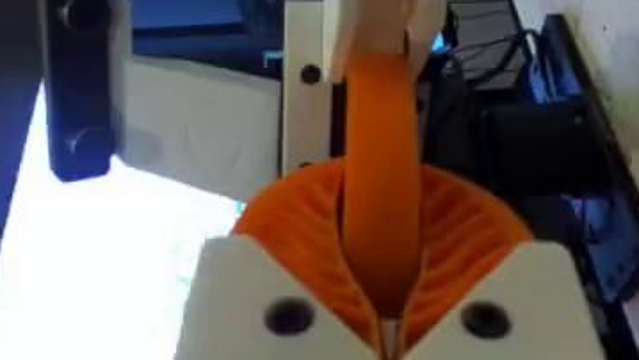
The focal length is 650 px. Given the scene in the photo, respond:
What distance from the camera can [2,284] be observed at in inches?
99.33

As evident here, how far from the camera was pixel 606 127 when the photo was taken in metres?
0.38

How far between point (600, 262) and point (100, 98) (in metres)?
0.30

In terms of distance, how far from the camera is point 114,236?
8.739 feet

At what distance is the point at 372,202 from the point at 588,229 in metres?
0.32

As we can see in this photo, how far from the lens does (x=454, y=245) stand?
0.14m

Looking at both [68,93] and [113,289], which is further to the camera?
[113,289]

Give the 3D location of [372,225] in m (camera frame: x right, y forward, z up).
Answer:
(0.011, 0.137, -0.009)

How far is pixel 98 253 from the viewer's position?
2624mm

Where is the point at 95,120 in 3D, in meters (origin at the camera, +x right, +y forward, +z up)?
(-0.107, 0.321, 0.029)

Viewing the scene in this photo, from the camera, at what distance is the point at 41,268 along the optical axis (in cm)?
257.1

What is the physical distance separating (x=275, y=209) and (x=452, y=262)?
0.135ft

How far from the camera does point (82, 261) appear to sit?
102.43 inches

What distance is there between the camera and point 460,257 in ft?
0.44

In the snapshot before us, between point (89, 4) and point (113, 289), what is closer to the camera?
point (89, 4)

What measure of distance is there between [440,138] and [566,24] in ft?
0.49

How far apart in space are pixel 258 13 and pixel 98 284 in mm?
1244

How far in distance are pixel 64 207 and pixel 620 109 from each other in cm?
261.7

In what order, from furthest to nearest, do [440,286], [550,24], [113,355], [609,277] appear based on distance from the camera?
[113,355], [550,24], [609,277], [440,286]

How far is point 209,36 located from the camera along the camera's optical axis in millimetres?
3050

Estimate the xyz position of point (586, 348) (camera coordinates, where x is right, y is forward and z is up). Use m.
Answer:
(0.044, 0.106, -0.028)

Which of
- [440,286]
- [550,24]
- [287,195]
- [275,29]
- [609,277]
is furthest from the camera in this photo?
[275,29]

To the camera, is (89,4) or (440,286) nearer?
(440,286)
